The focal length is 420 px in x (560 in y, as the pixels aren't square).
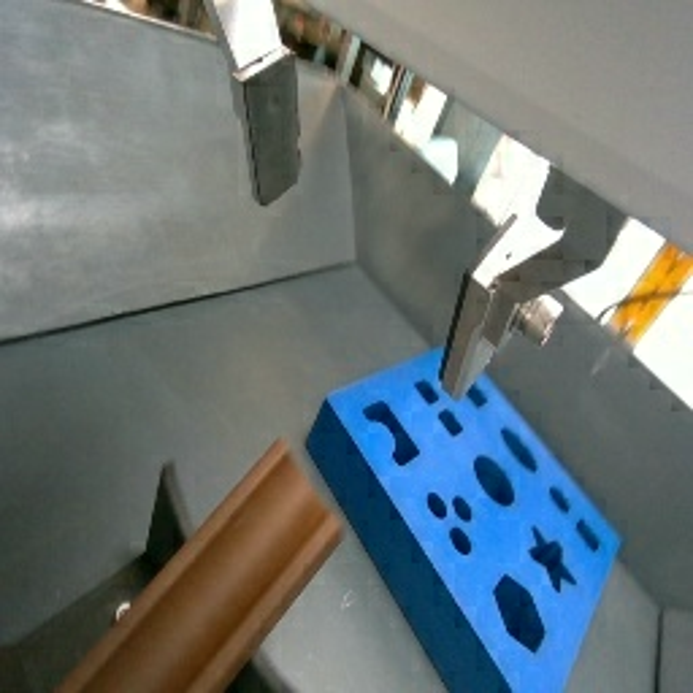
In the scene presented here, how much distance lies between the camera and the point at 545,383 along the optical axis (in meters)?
0.514

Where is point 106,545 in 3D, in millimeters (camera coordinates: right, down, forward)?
(-147, 95, 265)

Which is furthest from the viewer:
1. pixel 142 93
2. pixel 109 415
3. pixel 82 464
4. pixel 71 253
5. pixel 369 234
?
pixel 369 234

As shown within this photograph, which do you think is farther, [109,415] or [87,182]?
[87,182]

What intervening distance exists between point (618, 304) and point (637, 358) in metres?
0.069

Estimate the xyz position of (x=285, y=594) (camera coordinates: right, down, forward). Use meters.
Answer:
(-0.024, 0.084, 0.190)

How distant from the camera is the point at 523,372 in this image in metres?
0.526

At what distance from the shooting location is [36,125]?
1.094ft

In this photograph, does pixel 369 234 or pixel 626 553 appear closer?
pixel 626 553

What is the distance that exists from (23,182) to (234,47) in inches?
11.35

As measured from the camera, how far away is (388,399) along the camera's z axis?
391mm

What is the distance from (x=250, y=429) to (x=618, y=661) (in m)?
0.380

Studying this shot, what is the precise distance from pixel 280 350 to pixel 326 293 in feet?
0.420

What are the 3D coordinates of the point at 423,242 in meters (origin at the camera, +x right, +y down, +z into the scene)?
(0.117, -0.108, 0.583)

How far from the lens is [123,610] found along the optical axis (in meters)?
0.237

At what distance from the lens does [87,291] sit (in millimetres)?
355

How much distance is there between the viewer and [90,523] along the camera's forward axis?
268 millimetres

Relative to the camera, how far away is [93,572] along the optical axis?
25.3cm

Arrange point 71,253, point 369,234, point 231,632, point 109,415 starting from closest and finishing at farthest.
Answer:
point 231,632 → point 109,415 → point 71,253 → point 369,234

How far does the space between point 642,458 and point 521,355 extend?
152 millimetres

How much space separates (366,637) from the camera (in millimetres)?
303

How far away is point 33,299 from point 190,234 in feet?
0.484

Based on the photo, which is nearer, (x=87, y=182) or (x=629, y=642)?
(x=87, y=182)
